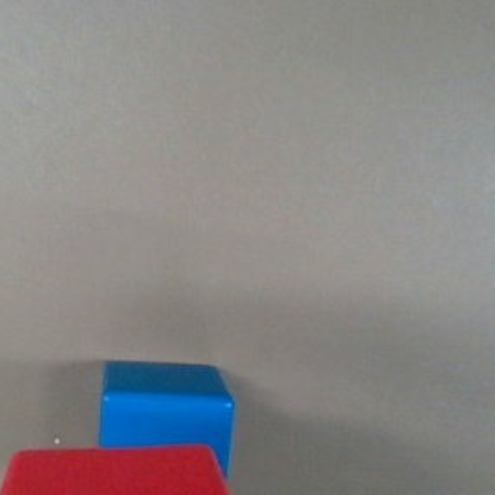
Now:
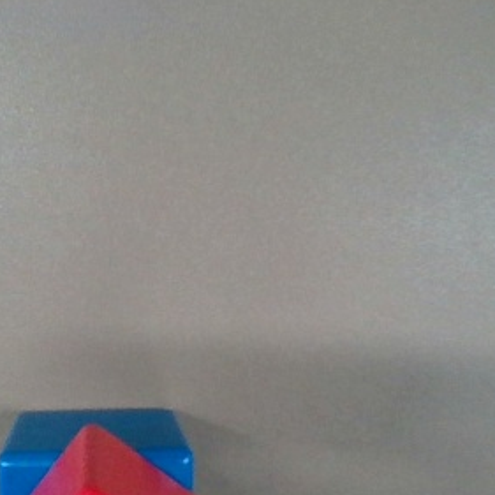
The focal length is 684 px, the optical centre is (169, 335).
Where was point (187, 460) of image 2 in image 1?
[229, 404]
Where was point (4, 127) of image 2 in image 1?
[107, 147]
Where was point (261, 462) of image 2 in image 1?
[280, 408]
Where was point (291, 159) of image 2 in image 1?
[322, 183]
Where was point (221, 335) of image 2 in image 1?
[257, 312]
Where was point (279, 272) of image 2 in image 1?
[305, 267]
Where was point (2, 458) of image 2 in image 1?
[104, 394]
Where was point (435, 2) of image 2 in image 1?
[444, 67]
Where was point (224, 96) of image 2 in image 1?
[275, 131]
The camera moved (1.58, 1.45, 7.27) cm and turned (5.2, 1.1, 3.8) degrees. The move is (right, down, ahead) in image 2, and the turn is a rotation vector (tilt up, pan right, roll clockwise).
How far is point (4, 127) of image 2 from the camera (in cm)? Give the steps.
Match in image 1: (107, 147)
Lens distortion: small
With the camera's turn undone = (107, 147) rotated by (-5.2, -1.1, -3.8) degrees = (85, 217)
Shift in y = 217 − 127 = 90 px
Pixels from centre = 217 − 335 = -118 px
Depth = (focal length × move down − pixels from centre × move ahead) ÷ shift = (684 × 1.45 − (-118) × 7.27) ÷ 90 = (991.8 − (-857.86)) ÷ 90 = 1849.66 ÷ 90 = 20.6 cm
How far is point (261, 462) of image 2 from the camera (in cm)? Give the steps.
Match in image 1: (280, 408)
Lens distortion: small
With the camera's turn undone = (280, 408) rotated by (-5.2, -1.1, -3.8) degrees = (275, 464)
Shift in x = 275 − 261 = 14 px
Pixels from centre = 275 − 169 = 106 px
Depth = (focal length × move right − pixels from centre × move ahead) ÷ shift = (684 × 1.58 − 106 × 7.27) ÷ 14 = (1080.72 − 770.62) ÷ 14 = 310.1 ÷ 14 = 22.2 cm
